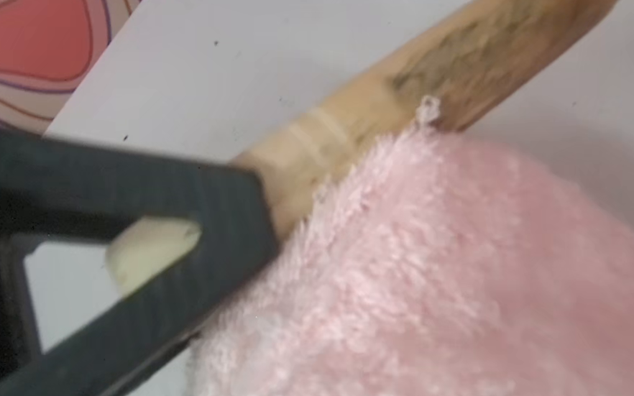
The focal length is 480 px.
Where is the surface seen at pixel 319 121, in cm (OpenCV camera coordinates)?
(0.0, -1.3, 9.6)

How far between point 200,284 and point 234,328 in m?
0.011

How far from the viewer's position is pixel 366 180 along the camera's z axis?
0.086 m

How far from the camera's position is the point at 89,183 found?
0.079 meters

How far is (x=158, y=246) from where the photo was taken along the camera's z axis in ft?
0.271

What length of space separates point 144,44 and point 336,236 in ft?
1.277

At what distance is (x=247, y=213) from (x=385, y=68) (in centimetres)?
4.2

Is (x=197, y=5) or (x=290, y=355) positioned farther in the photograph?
(x=197, y=5)

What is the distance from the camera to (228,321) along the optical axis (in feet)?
0.271

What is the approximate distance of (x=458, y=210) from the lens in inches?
3.08

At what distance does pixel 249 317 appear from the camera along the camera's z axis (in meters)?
0.080

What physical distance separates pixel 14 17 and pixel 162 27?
0.506ft

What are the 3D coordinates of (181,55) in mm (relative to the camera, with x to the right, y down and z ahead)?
(-105, -99, 386)

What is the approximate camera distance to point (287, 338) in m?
0.069

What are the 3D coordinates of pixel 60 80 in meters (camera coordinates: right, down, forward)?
(-0.260, -0.107, 0.499)

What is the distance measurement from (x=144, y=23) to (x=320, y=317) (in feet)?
1.400

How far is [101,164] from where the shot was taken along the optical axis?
80mm

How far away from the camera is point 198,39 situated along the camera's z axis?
0.385m

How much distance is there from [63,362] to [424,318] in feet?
0.172
